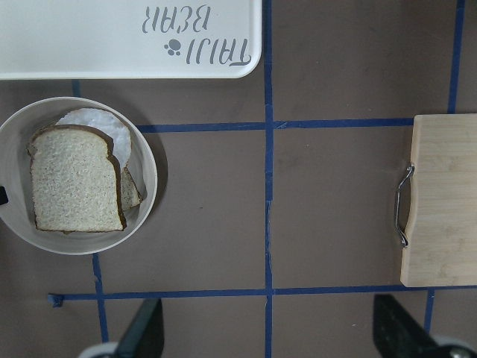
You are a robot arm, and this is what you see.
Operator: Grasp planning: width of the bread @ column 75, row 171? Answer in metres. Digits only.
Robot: 0.110
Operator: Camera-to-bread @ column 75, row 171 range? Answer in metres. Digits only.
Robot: 0.418
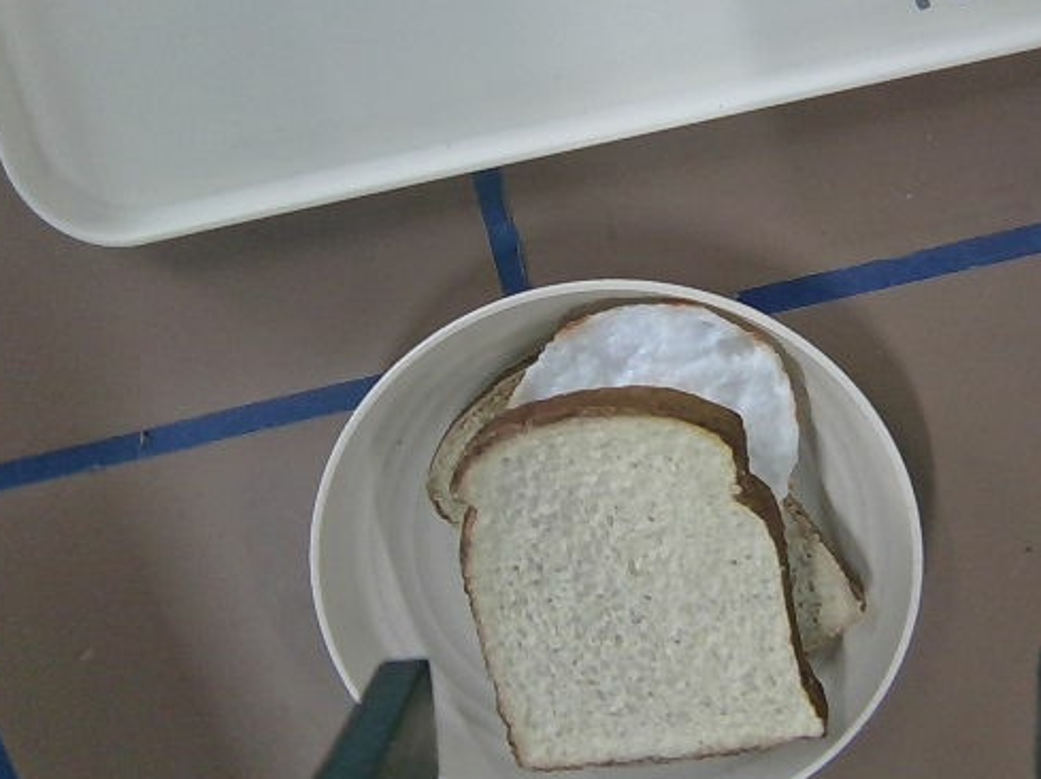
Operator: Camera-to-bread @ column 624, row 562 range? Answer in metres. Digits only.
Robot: 0.305
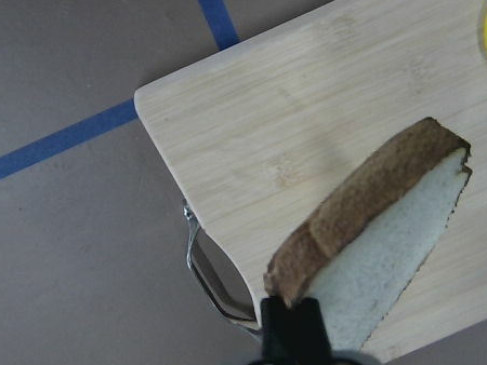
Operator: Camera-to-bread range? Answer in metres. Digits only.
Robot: 0.153
